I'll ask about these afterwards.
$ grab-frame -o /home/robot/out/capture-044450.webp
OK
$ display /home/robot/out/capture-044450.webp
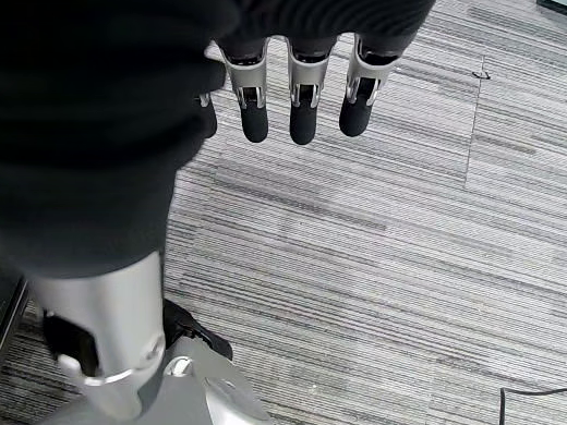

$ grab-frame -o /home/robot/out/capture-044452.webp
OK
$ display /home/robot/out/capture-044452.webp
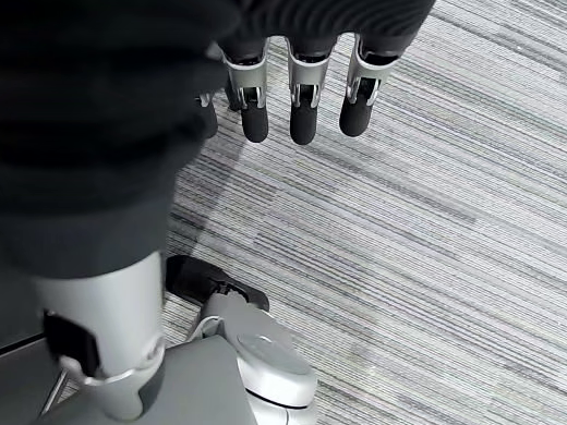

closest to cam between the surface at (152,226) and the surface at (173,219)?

The surface at (152,226)

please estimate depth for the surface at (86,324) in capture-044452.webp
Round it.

7 centimeters

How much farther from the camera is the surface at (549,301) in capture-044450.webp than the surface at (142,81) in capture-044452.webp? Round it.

53 centimeters

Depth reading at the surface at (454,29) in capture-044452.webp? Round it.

60 centimeters

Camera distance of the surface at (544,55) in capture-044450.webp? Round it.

69 centimeters

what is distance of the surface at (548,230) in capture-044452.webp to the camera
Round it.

56 centimeters

